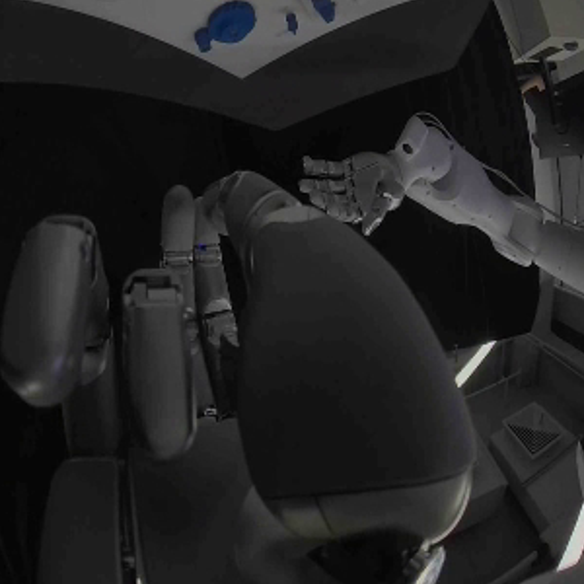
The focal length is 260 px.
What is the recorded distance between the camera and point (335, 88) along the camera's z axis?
59.5 centimetres

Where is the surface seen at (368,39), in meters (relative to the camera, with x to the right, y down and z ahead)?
(0.155, -0.369, 0.383)

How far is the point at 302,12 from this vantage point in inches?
10.68

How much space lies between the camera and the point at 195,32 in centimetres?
24.4

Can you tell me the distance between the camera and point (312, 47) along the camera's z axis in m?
0.38

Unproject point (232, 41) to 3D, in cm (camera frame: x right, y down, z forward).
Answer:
(-7.1, -25.6, 26.4)

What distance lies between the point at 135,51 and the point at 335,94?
1.811 feet

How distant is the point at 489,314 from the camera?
1.42 metres

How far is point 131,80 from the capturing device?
282mm

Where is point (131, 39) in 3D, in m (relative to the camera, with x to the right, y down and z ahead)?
(-0.186, -0.237, 0.208)

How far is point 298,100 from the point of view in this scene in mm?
611

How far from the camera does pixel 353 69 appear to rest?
0.50 m

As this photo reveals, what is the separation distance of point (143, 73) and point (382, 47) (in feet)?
1.49

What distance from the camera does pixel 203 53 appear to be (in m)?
0.29
